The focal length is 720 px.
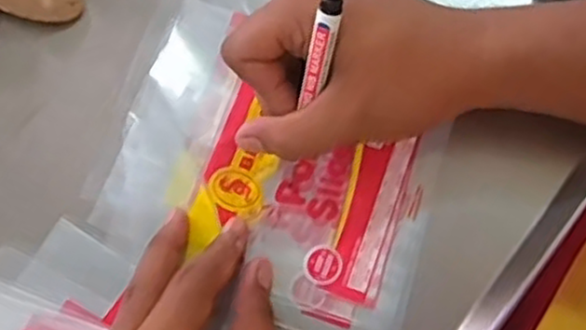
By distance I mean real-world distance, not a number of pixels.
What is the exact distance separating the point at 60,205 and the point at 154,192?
0.055m

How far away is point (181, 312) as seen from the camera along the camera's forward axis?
35.5 cm

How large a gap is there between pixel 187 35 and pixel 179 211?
109mm

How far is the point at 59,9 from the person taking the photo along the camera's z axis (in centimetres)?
45.1

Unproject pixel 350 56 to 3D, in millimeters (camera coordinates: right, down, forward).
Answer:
(28, -53, 351)

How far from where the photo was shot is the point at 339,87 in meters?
0.356

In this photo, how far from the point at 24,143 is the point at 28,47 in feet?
0.221

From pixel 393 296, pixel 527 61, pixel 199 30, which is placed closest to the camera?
pixel 527 61

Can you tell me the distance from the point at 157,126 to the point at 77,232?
2.98 inches

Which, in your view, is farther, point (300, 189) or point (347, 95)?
point (300, 189)

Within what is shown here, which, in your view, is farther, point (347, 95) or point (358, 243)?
point (358, 243)

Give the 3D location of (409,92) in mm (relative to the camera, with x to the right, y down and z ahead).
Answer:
(58, -36, 358)

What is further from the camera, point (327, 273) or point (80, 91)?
point (80, 91)

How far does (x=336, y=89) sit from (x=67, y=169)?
0.176 m

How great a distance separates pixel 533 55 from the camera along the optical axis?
353 millimetres

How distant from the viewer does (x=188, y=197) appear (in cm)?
42.1

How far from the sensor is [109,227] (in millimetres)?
415

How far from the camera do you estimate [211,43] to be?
0.442 metres

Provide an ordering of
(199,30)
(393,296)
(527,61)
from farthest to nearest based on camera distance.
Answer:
(199,30) > (393,296) > (527,61)

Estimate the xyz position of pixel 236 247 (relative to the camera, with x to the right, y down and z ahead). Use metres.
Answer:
(-0.031, 0.044, 0.393)

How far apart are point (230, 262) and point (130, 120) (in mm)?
112

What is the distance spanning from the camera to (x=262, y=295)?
386mm

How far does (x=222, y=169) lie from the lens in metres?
0.424
